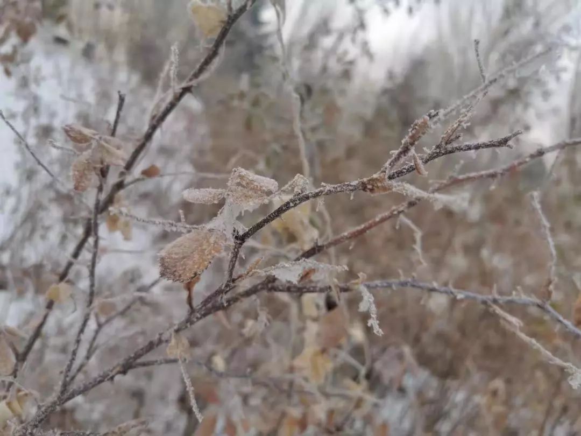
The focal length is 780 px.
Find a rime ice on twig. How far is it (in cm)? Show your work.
Pixel: (550, 245)
Edges: (537, 191), (550, 300)
Apparent span = √((550 − 537)² + (300 − 191)²) = 110 px
Physical span ≈ 4.0 cm
Distance = focal length × physical span / apparent span = 780 × 4.0 / 110 = 28.4 cm
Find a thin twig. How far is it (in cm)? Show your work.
Pixel: (89, 296)
Edges: (59, 396), (101, 180)
Apparent span = √((101 − 59)² + (396 − 180)²) = 220 px
Physical span ≈ 8.0 cm
Distance = focal length × physical span / apparent span = 780 × 8.0 / 220 = 28.4 cm
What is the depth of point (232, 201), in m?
0.22
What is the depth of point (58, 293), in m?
0.30
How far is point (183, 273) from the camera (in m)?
0.22
